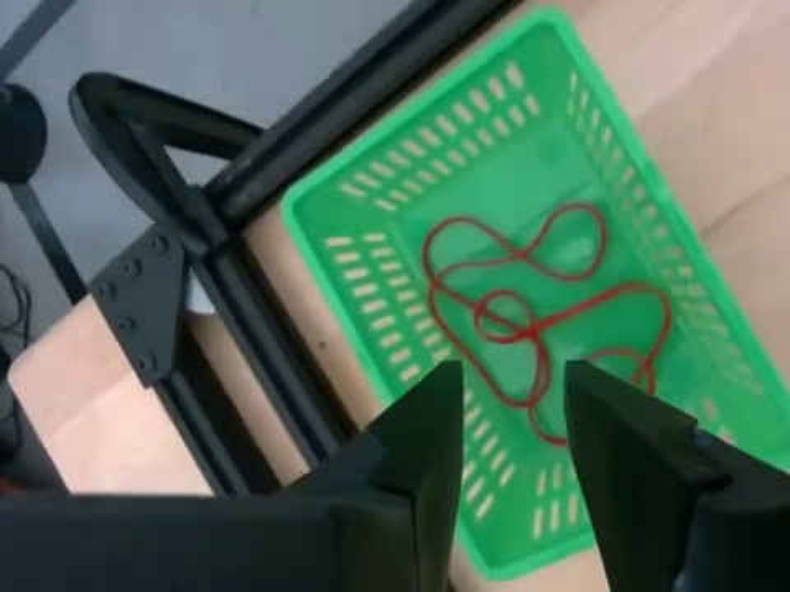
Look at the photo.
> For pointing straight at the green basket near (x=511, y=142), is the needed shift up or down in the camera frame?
up
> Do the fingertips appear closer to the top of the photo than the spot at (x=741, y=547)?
yes
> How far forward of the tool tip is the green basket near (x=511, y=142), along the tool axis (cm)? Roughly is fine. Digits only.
12
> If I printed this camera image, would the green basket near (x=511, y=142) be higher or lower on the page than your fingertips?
higher
